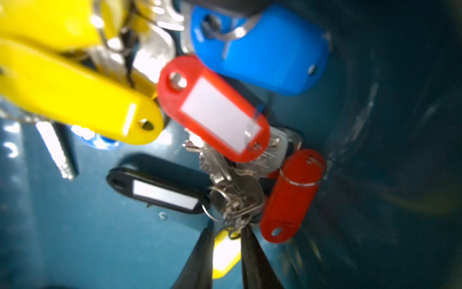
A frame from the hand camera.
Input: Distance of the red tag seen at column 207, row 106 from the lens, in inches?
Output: 2.2 in
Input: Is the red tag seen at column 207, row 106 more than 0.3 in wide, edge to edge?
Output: Yes
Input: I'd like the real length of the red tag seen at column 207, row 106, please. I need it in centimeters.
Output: 4.5 cm
